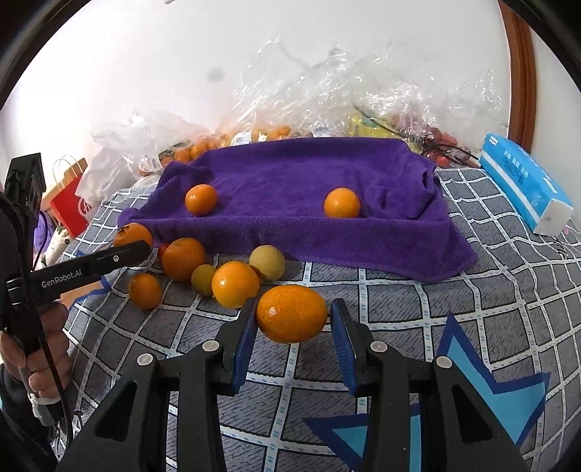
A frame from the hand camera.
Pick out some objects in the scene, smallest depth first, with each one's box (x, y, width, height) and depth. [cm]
yellow-green round fruit: [249, 245, 36, 36], 16.1 cm
yellow-green round fruit: [191, 264, 25, 33], 16.2 cm
purple towel: [119, 138, 357, 144], 26.1 cm
clear plastic bag: [349, 42, 158, 125], 26.4 cm
clear plastic bag: [76, 113, 135, 94], 31.5 cm
clear plastic bag: [216, 40, 134, 107], 36.2 cm

